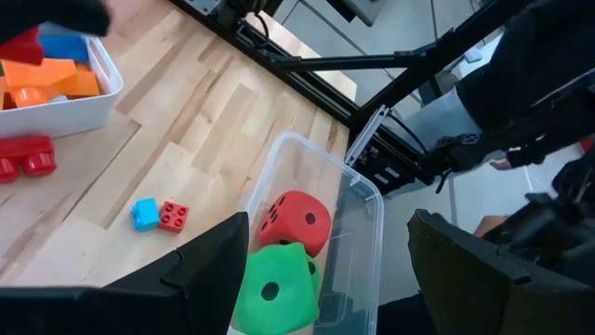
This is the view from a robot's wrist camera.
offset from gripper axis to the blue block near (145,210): Left 199 millimeters, down 115 millimeters.
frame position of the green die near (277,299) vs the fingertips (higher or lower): Lower.
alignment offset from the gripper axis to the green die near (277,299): Left 32 millimeters, down 158 millimeters.
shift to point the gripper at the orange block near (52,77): Left 290 millimeters, up 39 millimeters.
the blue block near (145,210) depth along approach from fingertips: 229 millimeters.
